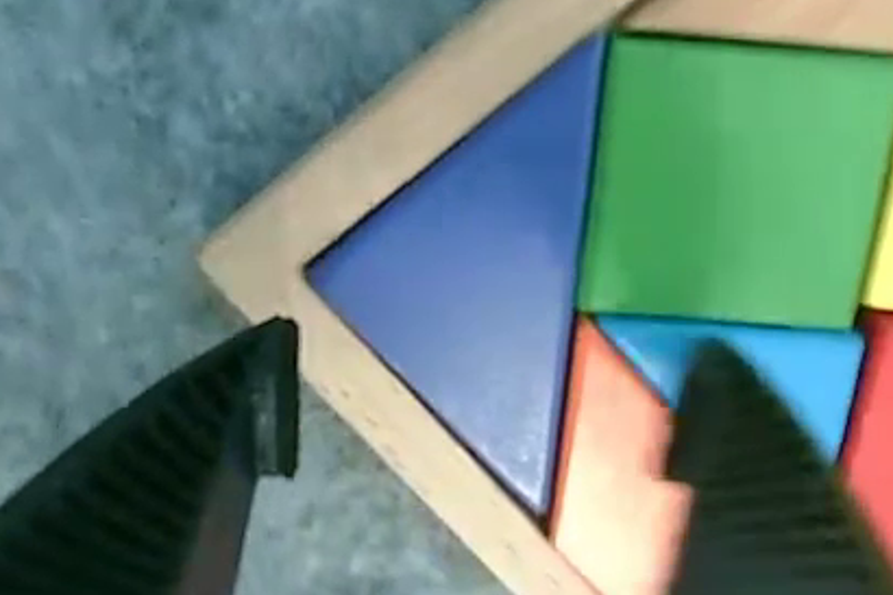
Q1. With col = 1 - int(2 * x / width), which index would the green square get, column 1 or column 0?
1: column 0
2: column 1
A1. 1

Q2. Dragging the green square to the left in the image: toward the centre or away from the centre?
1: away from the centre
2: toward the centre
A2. 2

